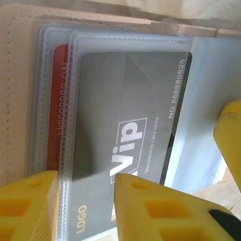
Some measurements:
In this wrist-cam shot, is the red card near 57,112 on the left or the right side of the fingers? Answer: left
Are my fingertips within 0.53 inches of the grey card near 133,124? (Y/N) Answer: N.
How much should the hand move up or down, in its own frame, to line up with the red card near 57,112? Use inches. A rough figure will do. Answer: 1 up
